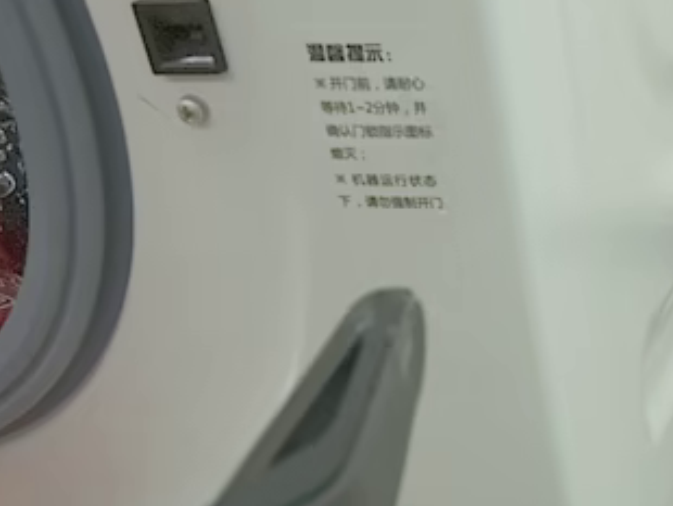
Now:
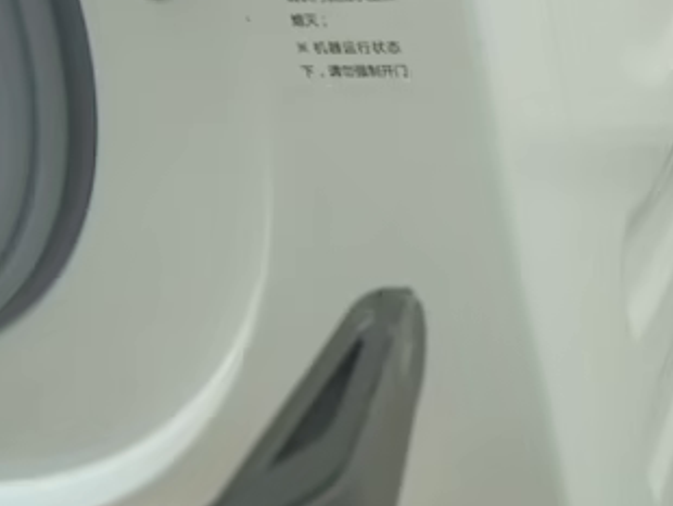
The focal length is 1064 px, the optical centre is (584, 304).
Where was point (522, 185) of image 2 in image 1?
[552, 310]
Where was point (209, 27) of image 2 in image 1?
[249, 153]
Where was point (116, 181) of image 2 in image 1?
[149, 292]
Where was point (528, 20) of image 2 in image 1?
[561, 149]
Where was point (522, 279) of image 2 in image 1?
[550, 400]
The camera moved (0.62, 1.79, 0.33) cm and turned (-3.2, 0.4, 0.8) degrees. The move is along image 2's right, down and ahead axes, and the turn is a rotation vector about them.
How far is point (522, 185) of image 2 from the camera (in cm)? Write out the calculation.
In image 1: (552, 310)
Lens distortion: small
Without the rotation = (552, 310) rotated by (3.2, -0.4, -0.8) degrees = (544, 251)
Shift in y = 251 - 185 = 66 px
Pixels from centre = 251 - 304 = -53 px
Depth = (focal length * move down - pixels from centre * move ahead) / shift = (1064 * 1.79 - (-53) * 0.33) / 66 = (1904.56 - (-17.49)) / 66 = 1922.05 / 66 = 29.1 cm
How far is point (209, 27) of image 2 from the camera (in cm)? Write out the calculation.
In image 1: (249, 153)
Lens distortion: small
Without the rotation = (249, 153) rotated by (3.2, -0.4, -0.8) degrees = (235, 96)
Shift in y = 96 - 27 = 69 px
Pixels from centre = 96 - 304 = -208 px
Depth = (focal length * move down - pixels from centre * move ahead) / shift = (1064 * 1.79 - (-208) * 0.33) / 69 = (1904.56 - (-68.64)) / 69 = 1973.2 / 69 = 28.6 cm
